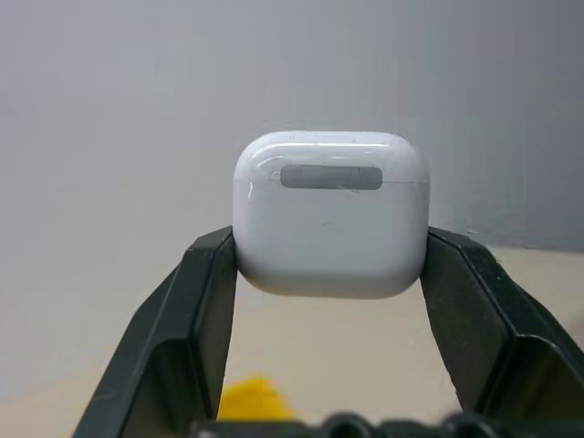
In camera coordinates, point x=307, y=149 has a depth of 3.4 in.
As the crow flies, point x=170, y=306 to point x=403, y=157 is 2.4 in.
Comparing how far point x=170, y=306 and point x=403, y=157 are from the camera, the nearer is point x=170, y=306.
Measured point to point, point x=290, y=276 and point x=200, y=247 are 0.9 in apart.
Between point x=531, y=88 and point x=287, y=177, the lens is nearest to point x=287, y=177.
